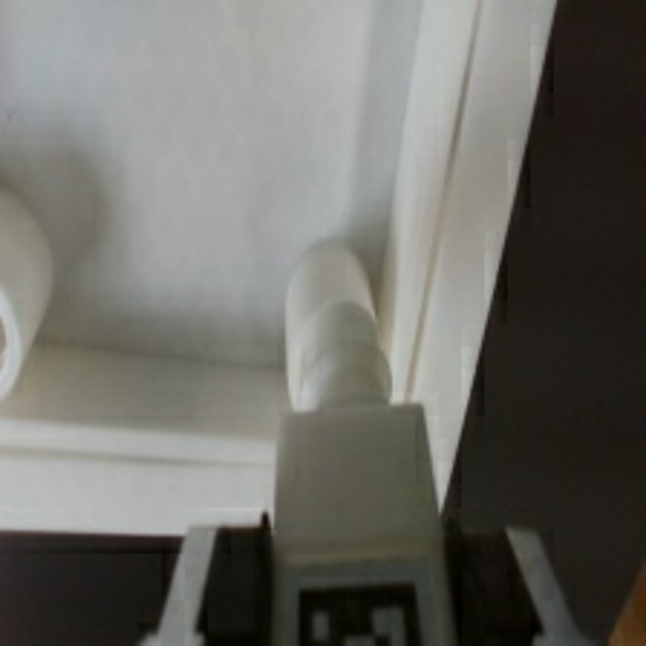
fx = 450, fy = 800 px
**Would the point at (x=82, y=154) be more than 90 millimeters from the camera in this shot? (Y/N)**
Y

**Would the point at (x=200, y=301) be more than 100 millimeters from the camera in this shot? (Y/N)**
Y

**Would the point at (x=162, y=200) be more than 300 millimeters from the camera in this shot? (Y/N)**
N

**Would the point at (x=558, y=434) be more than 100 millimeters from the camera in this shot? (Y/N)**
Y

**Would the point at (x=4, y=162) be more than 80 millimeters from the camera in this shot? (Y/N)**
Y

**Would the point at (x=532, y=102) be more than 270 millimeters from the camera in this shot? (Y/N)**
N

